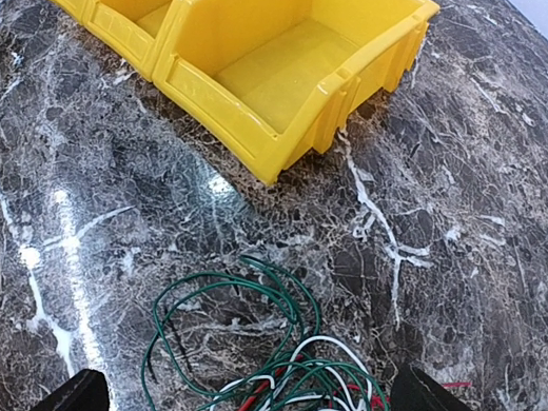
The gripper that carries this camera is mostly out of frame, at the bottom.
Seen from the hand camera, aiming at the end yellow bin at pixel (277, 45) calls for a shift up.
The left/right gap between the gripper fingers and the end yellow bin at pixel (277, 45) measures 1 in to the right.
The end yellow bin at pixel (277, 45) is at a depth of 11 in.
